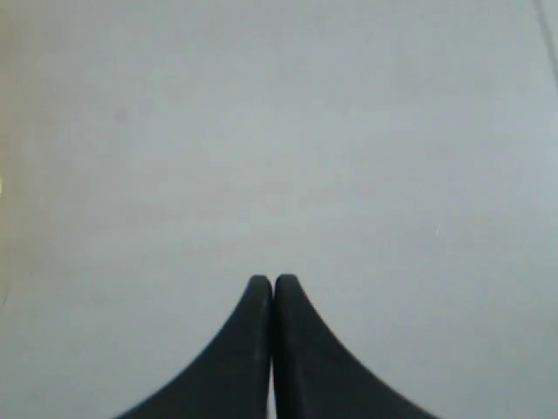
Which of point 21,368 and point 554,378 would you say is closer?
point 21,368

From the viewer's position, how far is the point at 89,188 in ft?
0.855

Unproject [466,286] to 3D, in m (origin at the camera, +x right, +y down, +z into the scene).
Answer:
(0.129, 0.065, 0.296)

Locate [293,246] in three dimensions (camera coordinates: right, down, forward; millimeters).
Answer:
(10, 35, 274)

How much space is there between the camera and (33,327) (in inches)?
9.26

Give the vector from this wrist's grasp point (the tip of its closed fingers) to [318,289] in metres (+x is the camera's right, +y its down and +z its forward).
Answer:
(0.027, 0.030, 0.152)

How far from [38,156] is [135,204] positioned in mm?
63

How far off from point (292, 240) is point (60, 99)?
0.555 ft

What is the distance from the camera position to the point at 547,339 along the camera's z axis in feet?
0.986

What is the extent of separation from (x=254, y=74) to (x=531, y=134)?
220 mm

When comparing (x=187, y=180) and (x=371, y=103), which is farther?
(x=371, y=103)

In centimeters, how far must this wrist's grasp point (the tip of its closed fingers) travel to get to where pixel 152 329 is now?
15.5

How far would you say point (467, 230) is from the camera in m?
0.306

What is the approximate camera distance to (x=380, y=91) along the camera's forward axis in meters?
0.317

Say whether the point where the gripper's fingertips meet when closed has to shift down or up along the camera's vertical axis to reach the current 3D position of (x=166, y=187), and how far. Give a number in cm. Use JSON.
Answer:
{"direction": "up", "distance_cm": 3.4}

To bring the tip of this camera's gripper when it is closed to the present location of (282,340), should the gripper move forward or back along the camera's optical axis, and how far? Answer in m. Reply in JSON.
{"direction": "back", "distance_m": 0.031}

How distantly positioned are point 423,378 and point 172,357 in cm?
15.7

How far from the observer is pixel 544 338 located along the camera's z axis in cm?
30.0

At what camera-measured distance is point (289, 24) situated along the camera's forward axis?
1.039ft

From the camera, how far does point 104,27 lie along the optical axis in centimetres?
28.7

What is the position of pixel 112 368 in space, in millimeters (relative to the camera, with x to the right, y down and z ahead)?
(-91, 98, 240)

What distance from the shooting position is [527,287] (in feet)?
1.003

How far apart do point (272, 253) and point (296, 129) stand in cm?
8.6

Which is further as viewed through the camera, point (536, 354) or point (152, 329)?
point (536, 354)

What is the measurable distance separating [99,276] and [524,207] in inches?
11.64
